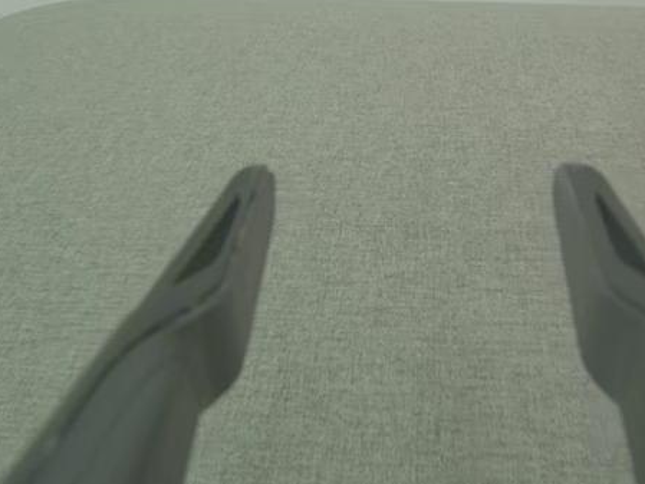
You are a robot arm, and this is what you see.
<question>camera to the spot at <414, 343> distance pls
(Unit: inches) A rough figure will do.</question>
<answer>It's about 9 inches away.</answer>
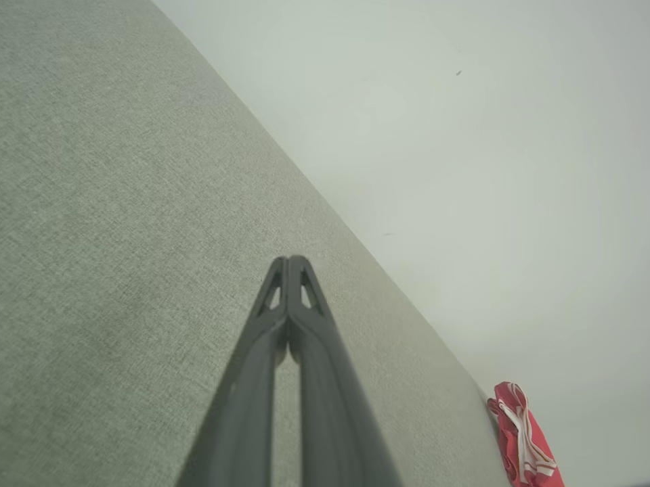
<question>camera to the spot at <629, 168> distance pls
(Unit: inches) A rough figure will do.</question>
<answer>It's about 24 inches away.</answer>
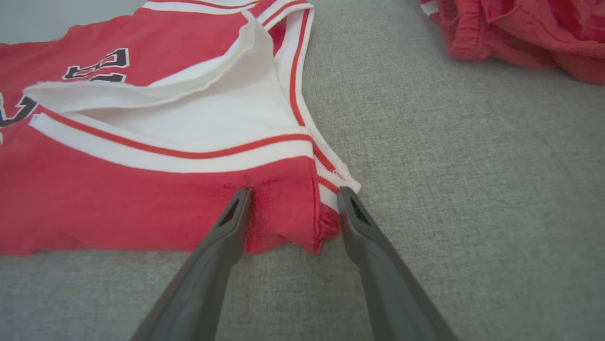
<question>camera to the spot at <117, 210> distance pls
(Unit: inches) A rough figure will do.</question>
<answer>It's about 4 inches away.</answer>
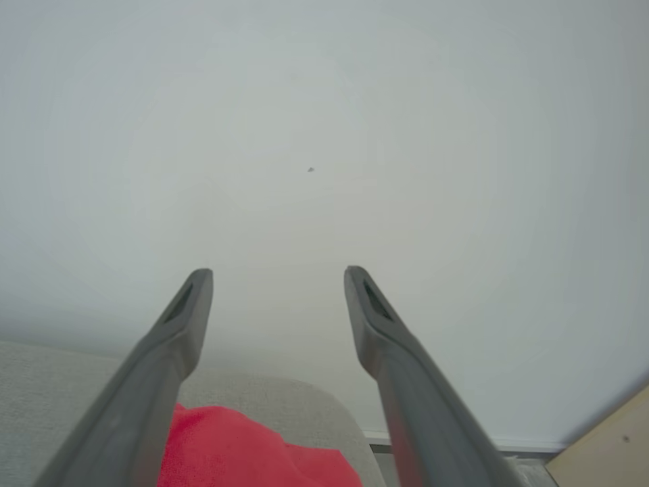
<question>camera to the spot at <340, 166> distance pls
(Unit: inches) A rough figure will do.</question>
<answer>It's about 15 inches away.</answer>
